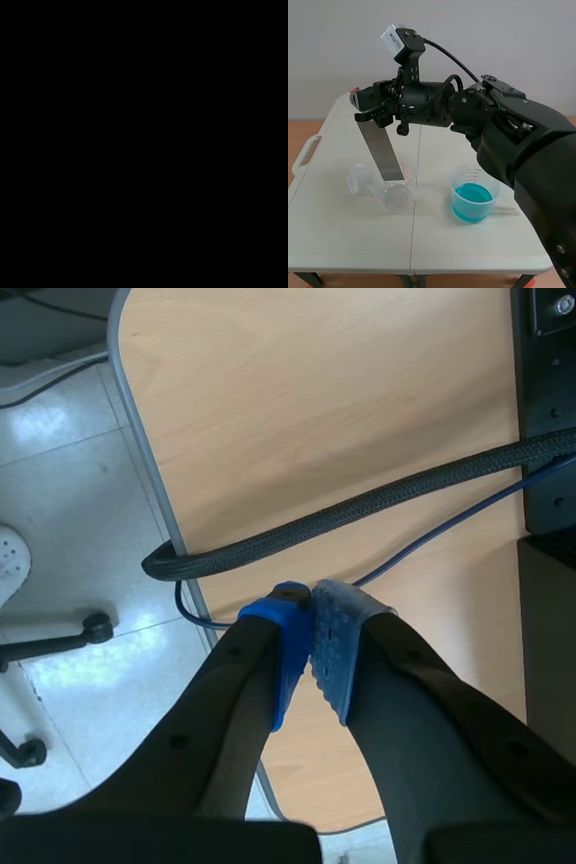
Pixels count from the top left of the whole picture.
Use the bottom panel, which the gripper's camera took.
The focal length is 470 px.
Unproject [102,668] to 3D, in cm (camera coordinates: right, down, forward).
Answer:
(-45.8, 22.7, 113.9)

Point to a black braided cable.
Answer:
(384,504)

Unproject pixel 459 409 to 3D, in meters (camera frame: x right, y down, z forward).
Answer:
(0.110, -0.107, 0.310)

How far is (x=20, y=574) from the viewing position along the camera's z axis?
99.8 centimetres

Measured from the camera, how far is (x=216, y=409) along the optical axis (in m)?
0.296

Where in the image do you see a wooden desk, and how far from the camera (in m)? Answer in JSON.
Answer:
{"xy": [360, 396], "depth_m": 0.301}

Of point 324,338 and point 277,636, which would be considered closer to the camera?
point 277,636

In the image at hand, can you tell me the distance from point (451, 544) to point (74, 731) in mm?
1173

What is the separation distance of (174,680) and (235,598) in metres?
0.898

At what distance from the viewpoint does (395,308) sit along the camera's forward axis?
28.5cm

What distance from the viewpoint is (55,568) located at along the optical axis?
1.037 metres

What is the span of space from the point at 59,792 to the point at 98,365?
1114 mm

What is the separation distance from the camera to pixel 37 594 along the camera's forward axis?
105.5cm

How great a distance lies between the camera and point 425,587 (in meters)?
0.355

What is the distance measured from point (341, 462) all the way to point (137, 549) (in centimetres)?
81.3

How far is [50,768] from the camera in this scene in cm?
123.8

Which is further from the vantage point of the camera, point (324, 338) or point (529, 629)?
point (529, 629)

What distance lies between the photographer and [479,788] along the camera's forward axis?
64 mm

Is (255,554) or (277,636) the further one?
(255,554)
